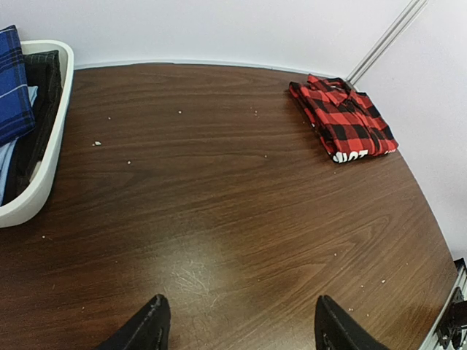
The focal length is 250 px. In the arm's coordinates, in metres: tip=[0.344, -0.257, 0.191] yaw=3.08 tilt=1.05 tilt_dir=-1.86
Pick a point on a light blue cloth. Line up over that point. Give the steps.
Light blue cloth: pixel (33, 91)
Spot straight below the gripper: (181, 317)
Offset right in the image ≈ -0.248 m
Offset up in the image ≈ 0.215 m
Image right, in the arm's axes = (cos(yaw), sin(yaw)) = (cos(3.08), sin(3.08)) = (-0.998, 0.062)
Image up, in the arm's axes = (-sin(yaw), cos(yaw)) = (-0.062, -0.998)
Move = offset right × image right + offset up × image up = -0.248 × (-0.998, 0.062) + 0.215 × (-0.062, -0.998) = (0.234, -0.230) m
New position = tip + move = (0.344, -0.257) + (0.234, -0.230) = (0.578, -0.487) m
Distance to move = √(0.234² + (-0.230)²) = 0.328 m
Already lined up (within 0.02 m)? 0.328 ≥ 0.02, so no
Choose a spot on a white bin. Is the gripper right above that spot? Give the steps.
White bin: pixel (30, 202)
Spot straight below the gripper: (181, 317)
Offset right in the image ≈ -0.169 m
Offset up in the image ≈ 0.072 m
Image right, in the arm's axes = (cos(yaw), sin(yaw)) = (cos(3.08), sin(3.08)) = (-0.998, 0.062)
Image up, in the arm's axes = (-sin(yaw), cos(yaw)) = (-0.062, -0.998)
Move = offset right × image right + offset up × image up = -0.169 × (-0.998, 0.062) + 0.072 × (-0.062, -0.998) = (0.164, -0.082) m
New position = tip + move = (0.344, -0.257) + (0.164, -0.082) = (0.508, -0.339) m
Distance to move = √(0.164² + (-0.082)²) = 0.183 m
Lined up (within 0.02 m)? 0.183 ≥ 0.02, so no
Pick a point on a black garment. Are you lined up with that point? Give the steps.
Black garment: pixel (42, 65)
Spot straight below the gripper: (181, 317)
Offset right in the image ≈ -0.255 m
Offset up in the image ≈ 0.256 m
Image right, in the arm's axes = (cos(yaw), sin(yaw)) = (cos(3.08), sin(3.08)) = (-0.998, 0.062)
Image up, in the arm's axes = (-sin(yaw), cos(yaw)) = (-0.062, -0.998)
Move = offset right × image right + offset up × image up = -0.255 × (-0.998, 0.062) + 0.256 × (-0.062, -0.998) = (0.239, -0.271) m
New position = tip + move = (0.344, -0.257) + (0.239, -0.271) = (0.583, -0.528) m
Distance to move = √(0.239² + (-0.271)²) = 0.361 m
Lined up (within 0.02 m)? 0.361 ≥ 0.02, so no
